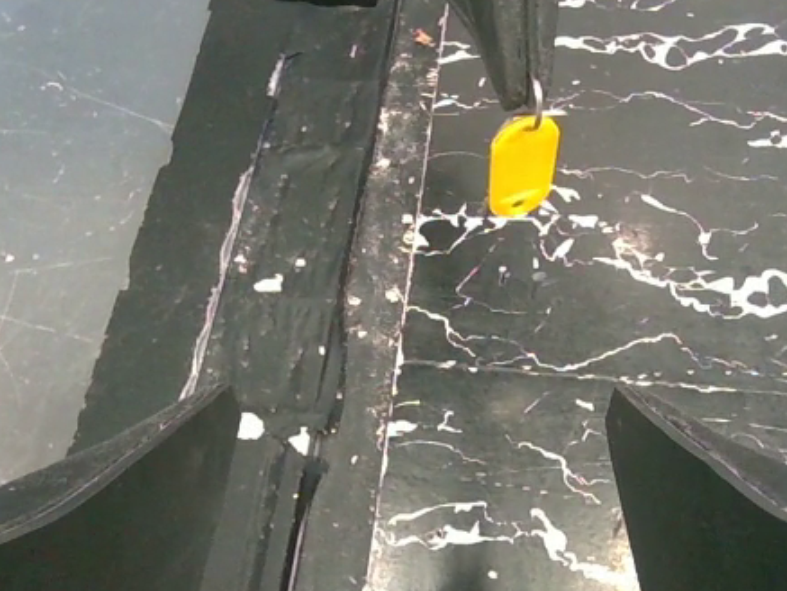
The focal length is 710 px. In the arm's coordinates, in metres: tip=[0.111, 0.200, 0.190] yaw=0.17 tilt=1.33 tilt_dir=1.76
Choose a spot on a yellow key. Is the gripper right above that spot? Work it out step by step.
Yellow key: pixel (524, 150)
Where the gripper would land: (455, 540)
Offset right in the picture ~ 0.029 m
Offset up in the picture ~ 0.094 m
Picture right, in the arm's axes = (cos(yaw), sin(yaw)) = (cos(0.17), sin(0.17)) = (0.986, 0.169)
Picture up, in the arm's axes = (-sin(yaw), cos(yaw)) = (-0.169, 0.986)
Move = offset right * picture right + offset up * picture up = 0.029 * (0.986, 0.169) + 0.094 * (-0.169, 0.986) = (0.013, 0.098) m
New position = tip + move = (0.111, 0.200) + (0.013, 0.098) = (0.124, 0.298) m
Distance to move = sqrt(0.013**2 + 0.098**2) = 0.099 m
Lined up (within 0.02 m)? 0.099 >= 0.02, so no
